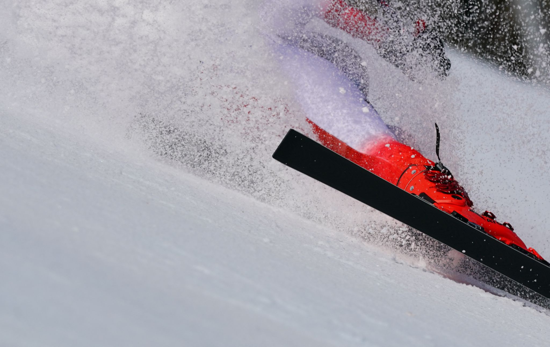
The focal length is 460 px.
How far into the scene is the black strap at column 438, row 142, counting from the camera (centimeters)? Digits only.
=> 123.3
